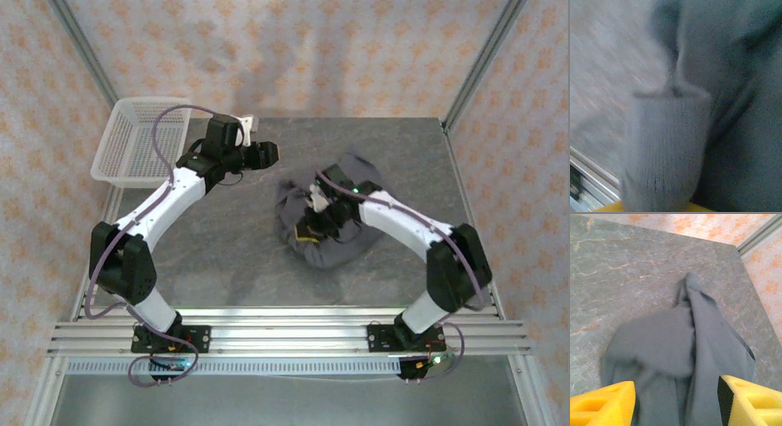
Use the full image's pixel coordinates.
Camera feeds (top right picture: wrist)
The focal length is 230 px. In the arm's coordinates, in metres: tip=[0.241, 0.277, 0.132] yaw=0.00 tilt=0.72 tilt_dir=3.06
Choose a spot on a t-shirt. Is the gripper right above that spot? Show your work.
T-shirt: pixel (666, 157)
Spot straight below the gripper: (750, 123)
Error right in the image ≈ 0.013 m (measured parallel to the ground, though from here the point appears left of the landing spot)
Error up in the image ≈ 0.034 m (measured parallel to the ground, though from here the point appears below the landing spot)
Image right, in the arm's axes = (cos(yaw), sin(yaw)) = (cos(0.00), sin(0.00)) = (1.000, 0.000)
Image up, in the arm's axes = (-sin(yaw), cos(yaw)) = (0.000, 1.000)
Move = error right × image right + error up × image up = 0.013 × (1.000, 0.000) + 0.034 × (0.000, 1.000) = (0.013, 0.034) m
Target = tip + move = (0.241, 0.277) + (0.013, 0.034) = (0.254, 0.311) m
Distance to move = √(0.013² + 0.034²) = 0.036 m
Lined up (within 0.02 m)? 0.036 ≥ 0.02, so no
